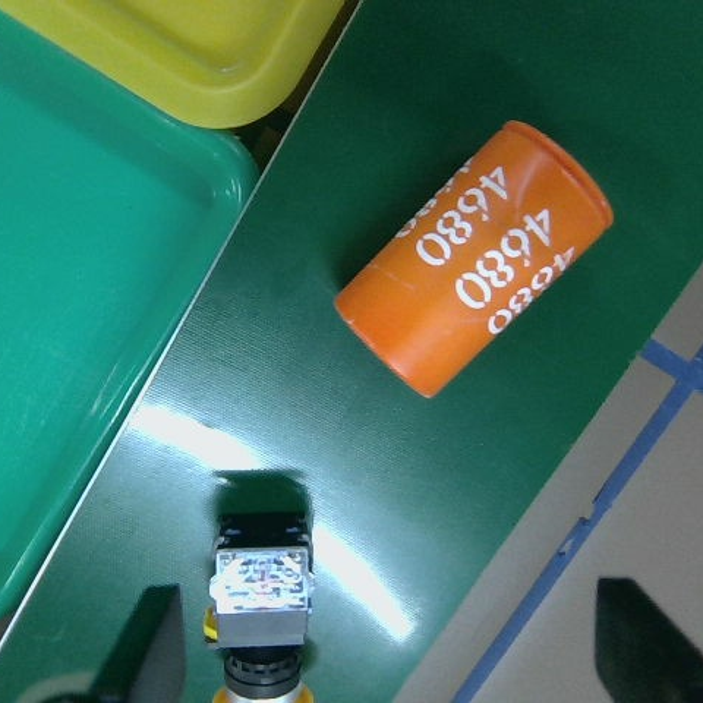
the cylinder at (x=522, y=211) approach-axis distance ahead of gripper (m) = 0.049
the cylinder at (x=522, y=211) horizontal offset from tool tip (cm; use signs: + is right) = +4.3
